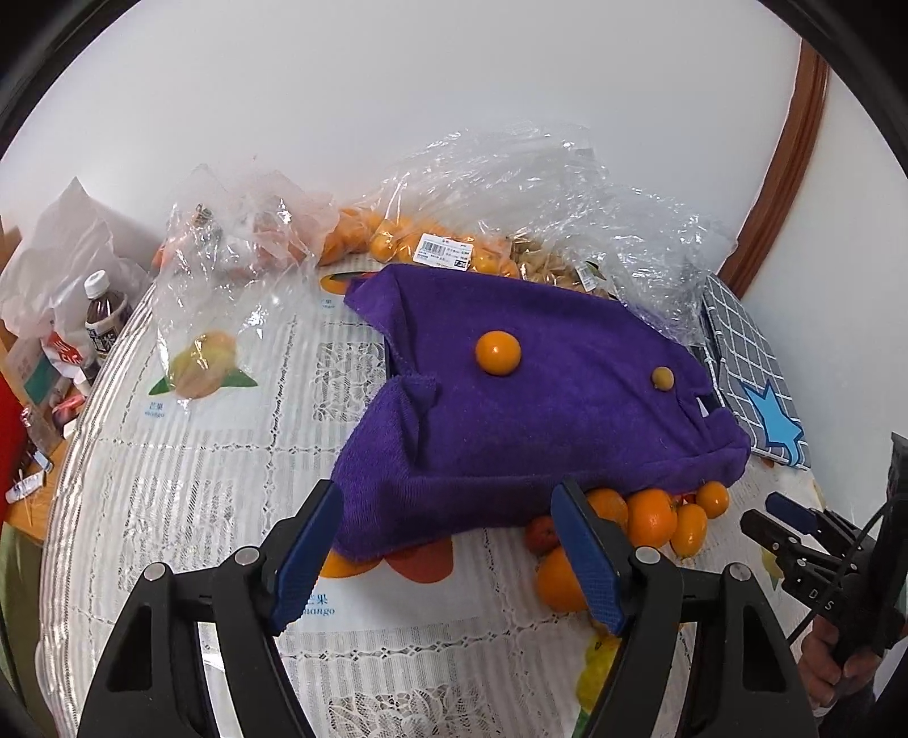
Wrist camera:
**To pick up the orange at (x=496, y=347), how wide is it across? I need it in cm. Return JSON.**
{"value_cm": 3.5}

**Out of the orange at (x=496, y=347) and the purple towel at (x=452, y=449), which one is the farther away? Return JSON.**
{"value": "orange"}

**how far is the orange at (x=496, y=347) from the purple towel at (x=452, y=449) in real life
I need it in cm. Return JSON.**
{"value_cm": 8.6}

